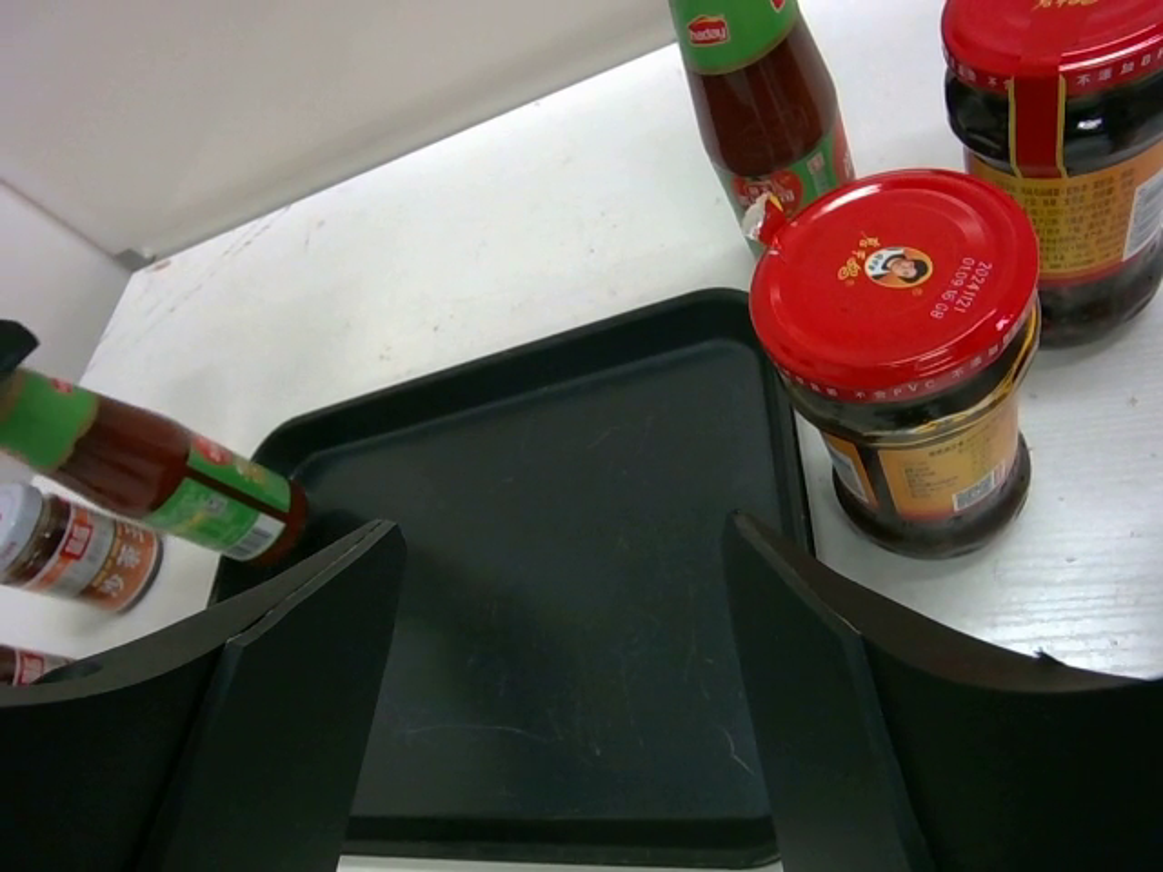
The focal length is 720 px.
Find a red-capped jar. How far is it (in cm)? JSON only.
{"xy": [894, 313], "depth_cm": 16.5}
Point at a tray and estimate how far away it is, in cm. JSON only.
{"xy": [564, 722], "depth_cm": 30.0}
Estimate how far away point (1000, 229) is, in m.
0.162
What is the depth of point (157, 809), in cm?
6.5
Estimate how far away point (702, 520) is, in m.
0.313
